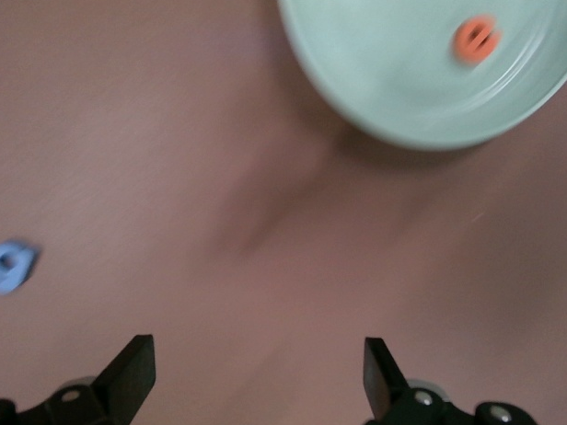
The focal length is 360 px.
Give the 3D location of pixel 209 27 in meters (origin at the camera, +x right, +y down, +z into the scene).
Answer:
(-0.044, -0.110, 0.212)

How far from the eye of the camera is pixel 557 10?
222 millimetres

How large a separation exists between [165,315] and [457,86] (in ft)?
0.831

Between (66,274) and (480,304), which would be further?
(480,304)

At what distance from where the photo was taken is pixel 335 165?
0.790 feet

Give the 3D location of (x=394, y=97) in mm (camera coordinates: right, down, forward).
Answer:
(70, -73, 225)

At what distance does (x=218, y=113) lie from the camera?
0.225 meters

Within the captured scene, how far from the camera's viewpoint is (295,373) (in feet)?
0.918

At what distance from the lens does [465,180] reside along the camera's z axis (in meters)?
0.255

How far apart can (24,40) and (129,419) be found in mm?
210

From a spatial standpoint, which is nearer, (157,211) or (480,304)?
(157,211)

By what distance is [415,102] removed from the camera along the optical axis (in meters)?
0.228

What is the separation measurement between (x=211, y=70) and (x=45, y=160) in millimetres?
117

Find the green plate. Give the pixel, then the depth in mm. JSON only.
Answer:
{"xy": [394, 94], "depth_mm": 225}

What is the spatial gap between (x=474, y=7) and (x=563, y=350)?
0.293 m

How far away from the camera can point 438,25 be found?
0.722ft

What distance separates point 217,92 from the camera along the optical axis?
0.221 m
